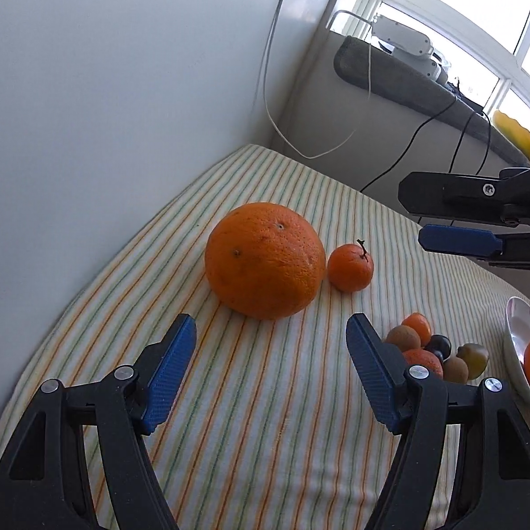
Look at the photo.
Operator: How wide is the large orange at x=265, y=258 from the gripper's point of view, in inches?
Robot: approximately 2.7 inches
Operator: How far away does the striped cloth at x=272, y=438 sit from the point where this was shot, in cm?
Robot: approximately 11.6 centimeters
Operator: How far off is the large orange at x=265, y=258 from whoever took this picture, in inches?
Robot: approximately 5.6 inches
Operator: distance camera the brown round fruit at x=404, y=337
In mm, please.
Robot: approximately 172 millimeters
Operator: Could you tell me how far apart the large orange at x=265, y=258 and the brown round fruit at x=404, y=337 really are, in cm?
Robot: approximately 11.8 centimeters
